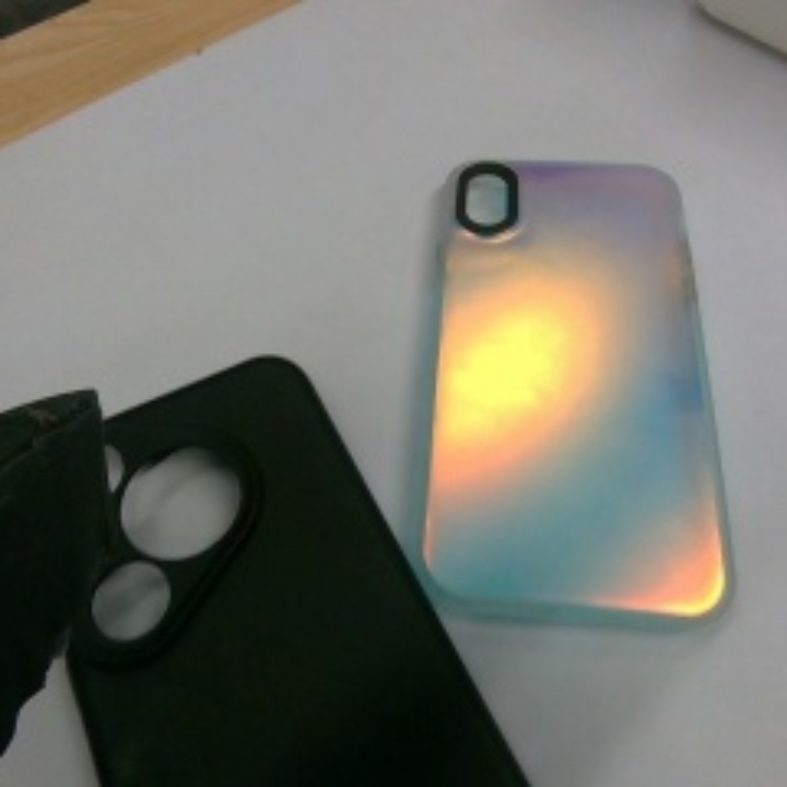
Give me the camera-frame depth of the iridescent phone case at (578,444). 7.4 inches
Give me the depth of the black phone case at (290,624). 6.1 inches
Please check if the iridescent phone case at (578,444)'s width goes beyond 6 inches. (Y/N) N
